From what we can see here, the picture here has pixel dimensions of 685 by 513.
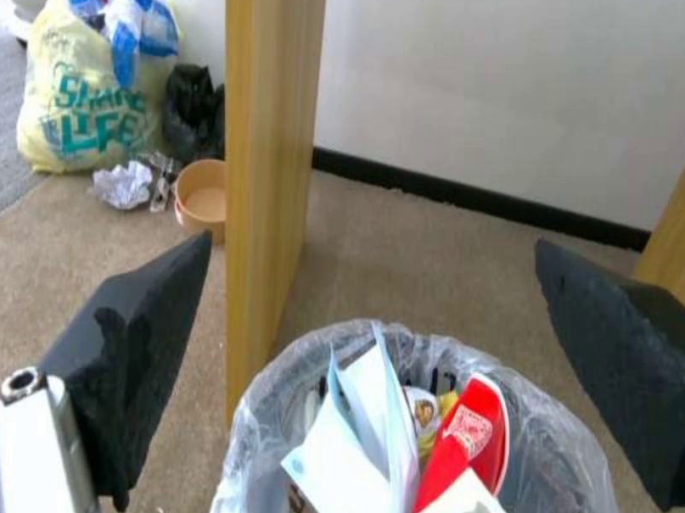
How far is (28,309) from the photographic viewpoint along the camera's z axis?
25.58 inches

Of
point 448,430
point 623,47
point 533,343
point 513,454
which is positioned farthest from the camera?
point 623,47

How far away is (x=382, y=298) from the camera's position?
0.80 m

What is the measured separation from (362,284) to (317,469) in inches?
22.35

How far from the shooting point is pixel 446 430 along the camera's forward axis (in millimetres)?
258

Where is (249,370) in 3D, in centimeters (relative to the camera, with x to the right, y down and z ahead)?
(-12.3, 11.3, 54.8)

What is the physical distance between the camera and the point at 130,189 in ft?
2.80

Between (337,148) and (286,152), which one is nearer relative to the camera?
(286,152)

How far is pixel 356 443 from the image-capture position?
25.8cm

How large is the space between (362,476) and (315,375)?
71 mm

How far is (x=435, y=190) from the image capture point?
1065 millimetres

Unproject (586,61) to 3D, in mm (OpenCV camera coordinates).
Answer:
(538, -323, 905)

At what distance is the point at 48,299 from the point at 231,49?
525 mm

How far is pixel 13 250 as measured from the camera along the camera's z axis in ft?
2.40

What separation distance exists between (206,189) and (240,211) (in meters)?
0.48

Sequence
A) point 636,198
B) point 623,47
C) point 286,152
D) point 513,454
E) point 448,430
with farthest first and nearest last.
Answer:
point 636,198 → point 623,47 → point 286,152 → point 513,454 → point 448,430

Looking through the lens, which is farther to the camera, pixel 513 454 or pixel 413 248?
pixel 413 248

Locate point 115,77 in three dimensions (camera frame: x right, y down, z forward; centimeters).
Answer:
(-47.2, -28.0, 85.2)

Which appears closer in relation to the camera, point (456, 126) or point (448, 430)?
point (448, 430)

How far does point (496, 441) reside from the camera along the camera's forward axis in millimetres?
264

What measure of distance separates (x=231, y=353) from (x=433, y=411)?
0.954 feet

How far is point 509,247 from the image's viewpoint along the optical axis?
0.98 m

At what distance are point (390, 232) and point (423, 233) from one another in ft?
0.26
